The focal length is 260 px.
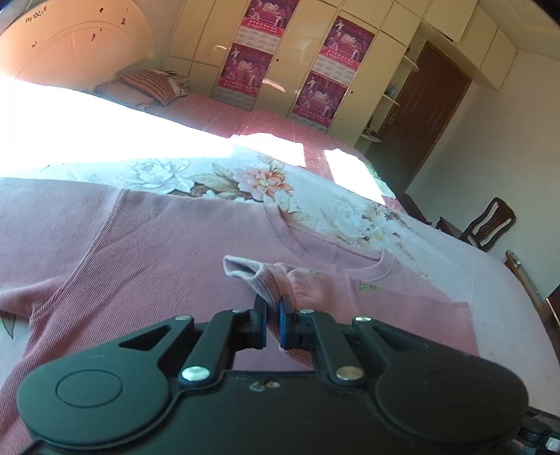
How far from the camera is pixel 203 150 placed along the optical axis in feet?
1.310

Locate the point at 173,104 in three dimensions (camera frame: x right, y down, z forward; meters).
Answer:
(-0.651, -0.861, 1.434)

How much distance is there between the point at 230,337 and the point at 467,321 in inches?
15.89

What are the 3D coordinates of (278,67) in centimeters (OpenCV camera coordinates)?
(4.3, -154.2, 200.1)

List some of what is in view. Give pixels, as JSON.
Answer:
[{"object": "sleeve cuff", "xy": [244, 271]}]

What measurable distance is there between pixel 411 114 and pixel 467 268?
9.643ft

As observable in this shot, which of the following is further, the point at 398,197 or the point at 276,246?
the point at 398,197

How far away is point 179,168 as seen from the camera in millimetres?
339

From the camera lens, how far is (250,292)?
0.765ft

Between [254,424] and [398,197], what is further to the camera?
[398,197]

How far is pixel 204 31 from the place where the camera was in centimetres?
173.9

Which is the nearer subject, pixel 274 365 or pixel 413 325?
pixel 274 365

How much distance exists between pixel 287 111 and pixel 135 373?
8.357 feet

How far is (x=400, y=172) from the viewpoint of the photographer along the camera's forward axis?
3135 mm

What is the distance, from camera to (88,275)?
0.174m

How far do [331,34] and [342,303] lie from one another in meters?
2.460

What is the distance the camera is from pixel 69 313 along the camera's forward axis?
0.471 ft

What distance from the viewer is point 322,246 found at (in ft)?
1.047
